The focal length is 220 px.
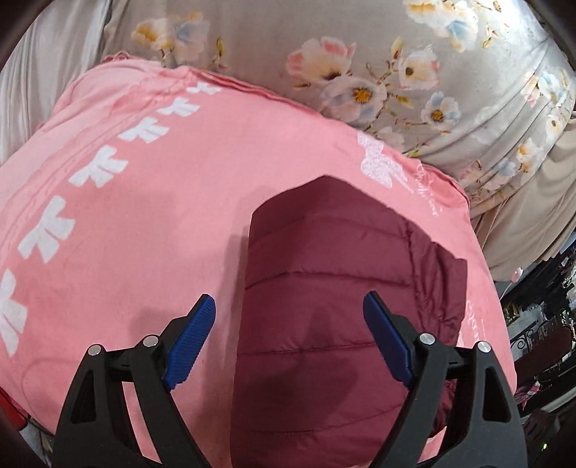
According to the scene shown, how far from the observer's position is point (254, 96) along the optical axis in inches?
23.68

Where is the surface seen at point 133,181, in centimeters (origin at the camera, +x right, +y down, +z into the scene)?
(-24.8, -8.6, 28.7)

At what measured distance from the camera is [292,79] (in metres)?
0.562

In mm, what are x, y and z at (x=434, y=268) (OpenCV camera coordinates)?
(163, 38, 204)

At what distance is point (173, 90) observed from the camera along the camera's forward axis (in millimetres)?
476

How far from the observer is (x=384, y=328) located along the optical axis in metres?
0.086

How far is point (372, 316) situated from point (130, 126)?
551 millimetres

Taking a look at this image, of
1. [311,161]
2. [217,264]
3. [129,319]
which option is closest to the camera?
[129,319]

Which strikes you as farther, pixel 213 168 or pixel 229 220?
pixel 213 168

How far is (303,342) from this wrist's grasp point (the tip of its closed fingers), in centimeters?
4.1

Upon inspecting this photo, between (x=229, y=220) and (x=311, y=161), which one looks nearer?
(x=229, y=220)

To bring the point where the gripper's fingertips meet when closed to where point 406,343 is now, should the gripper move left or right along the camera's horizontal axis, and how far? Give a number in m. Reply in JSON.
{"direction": "right", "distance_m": 0.046}

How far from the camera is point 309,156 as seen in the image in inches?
19.89

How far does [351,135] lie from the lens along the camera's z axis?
26.26 inches

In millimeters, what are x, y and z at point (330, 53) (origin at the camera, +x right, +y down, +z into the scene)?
(121, -509, 460)

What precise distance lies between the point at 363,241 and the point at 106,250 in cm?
29.5

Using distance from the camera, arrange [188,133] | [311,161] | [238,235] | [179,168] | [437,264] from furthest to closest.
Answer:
1. [311,161]
2. [188,133]
3. [179,168]
4. [238,235]
5. [437,264]

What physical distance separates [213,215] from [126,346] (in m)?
0.212

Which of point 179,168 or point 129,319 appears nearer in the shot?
point 129,319

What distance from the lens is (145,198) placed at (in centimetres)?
27.8

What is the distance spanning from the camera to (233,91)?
582mm

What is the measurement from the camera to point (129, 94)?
1.249ft

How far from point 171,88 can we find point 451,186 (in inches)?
41.96

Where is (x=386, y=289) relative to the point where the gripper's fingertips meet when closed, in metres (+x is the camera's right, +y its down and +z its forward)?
(0.088, 0.014, 0.047)

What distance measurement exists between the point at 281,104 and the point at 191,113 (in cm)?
29.4

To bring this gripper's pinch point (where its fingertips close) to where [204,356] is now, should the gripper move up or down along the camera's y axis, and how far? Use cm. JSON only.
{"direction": "down", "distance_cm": 9.3}

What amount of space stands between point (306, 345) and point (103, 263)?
246 mm
